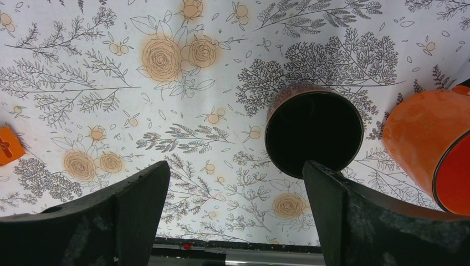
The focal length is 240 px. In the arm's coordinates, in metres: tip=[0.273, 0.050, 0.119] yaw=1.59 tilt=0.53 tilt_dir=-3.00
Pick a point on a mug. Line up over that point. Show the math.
Mug: at (313, 126)
Spot straight below the gripper: (244, 116)
Gap right in the picture: about 0.070 m
Gap up in the picture: about -0.005 m
Picture right, in the arm's axes = (cos(yaw), sin(yaw)) = (cos(1.59), sin(1.59)) = (-0.019, 1.000)
Picture up, in the arm's axes = (-sin(yaw), cos(yaw)) = (-1.000, -0.019)
Move = gap right * picture right + gap up * picture up = 0.070 * (-0.019, 1.000) + (-0.005) * (-1.000, -0.019) = (0.004, 0.070) m
Goal = tip + move = (0.273, 0.050) + (0.004, 0.070) = (0.277, 0.120) m
Distance to move = sqrt(0.004^2 + 0.070^2) = 0.070 m
Lined up to begin with (within 0.02 m)? 0.070 >= 0.02, so no
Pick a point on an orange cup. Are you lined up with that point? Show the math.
Orange cup: at (426, 128)
Spot straight below the gripper: (244, 116)
Gap right in the picture: about 0.148 m
Gap up in the picture: about 0.007 m (measured parallel to the ground, though from here the point appears below the landing spot)
Picture right, in the arm's axes = (cos(yaw), sin(yaw)) = (cos(1.59), sin(1.59)) = (-0.019, 1.000)
Picture up, in the arm's axes = (-sin(yaw), cos(yaw)) = (-1.000, -0.019)
Move = gap right * picture right + gap up * picture up = 0.148 * (-0.019, 1.000) + 0.007 * (-1.000, -0.019) = (-0.010, 0.148) m
Goal = tip + move = (0.273, 0.050) + (-0.010, 0.148) = (0.263, 0.198) m
Distance to move = sqrt((-0.010)^2 + 0.148^2) = 0.148 m
Lined up (within 0.02 m)? 0.148 >= 0.02, so no
